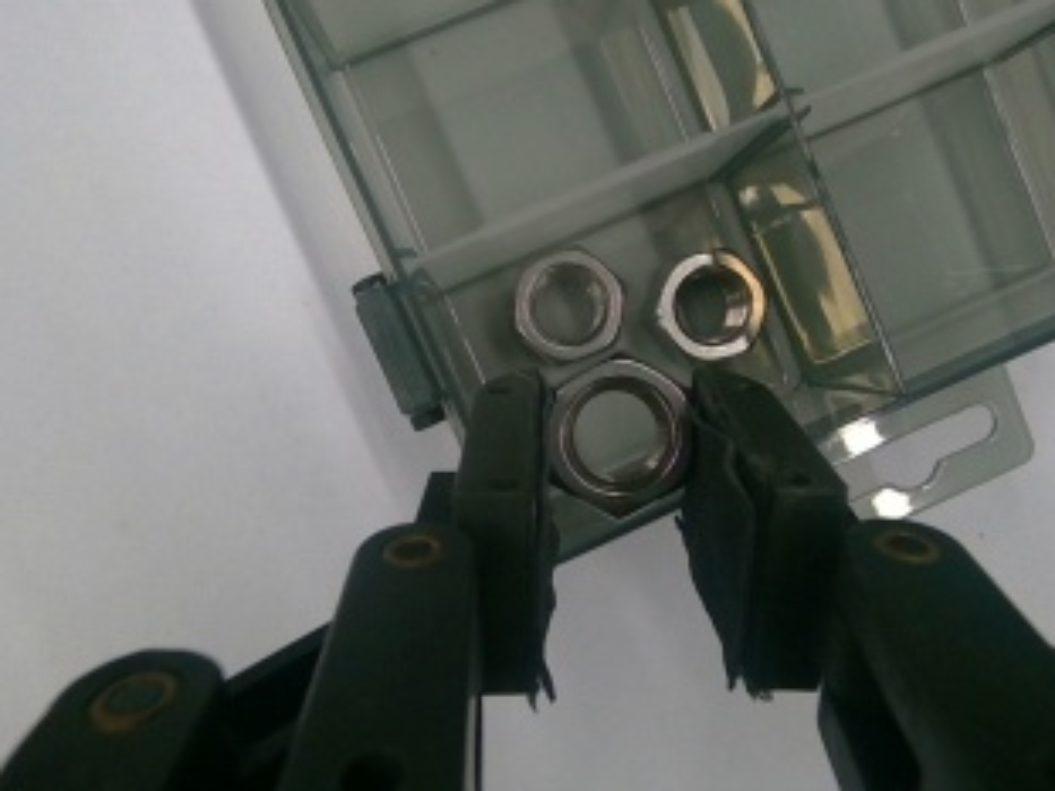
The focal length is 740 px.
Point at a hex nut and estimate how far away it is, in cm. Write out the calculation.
Position in the image: (574, 273)
Edges: (569, 249), (569, 358)
Apparent size = 358 − 249 = 109 px
True size ≈ 2.0 cm
Depth = focal length × true size / apparent size = 740 × 2.0 / 109 = 13.6 cm
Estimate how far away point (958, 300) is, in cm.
15.5
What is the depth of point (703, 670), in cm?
15.6
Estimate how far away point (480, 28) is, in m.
0.145
